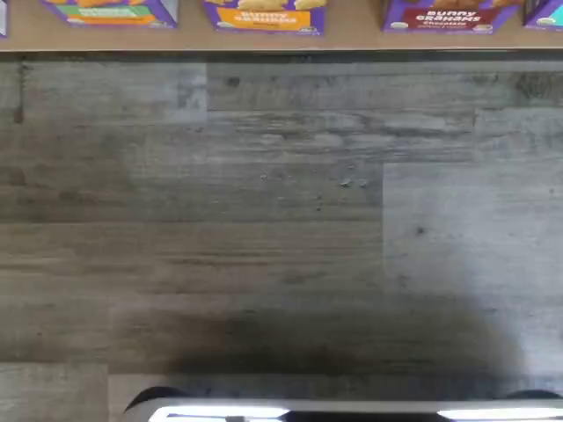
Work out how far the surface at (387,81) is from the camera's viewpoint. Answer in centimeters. Approx. 74.2 centimeters.
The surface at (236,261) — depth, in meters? Approx. 0.752 meters.
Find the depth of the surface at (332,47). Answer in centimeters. Approx. 67.7 centimeters.
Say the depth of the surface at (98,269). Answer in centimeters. Approx. 76.1 centimeters.
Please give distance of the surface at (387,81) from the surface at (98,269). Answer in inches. Approx. 19.2 inches.
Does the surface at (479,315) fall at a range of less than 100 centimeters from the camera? Yes.
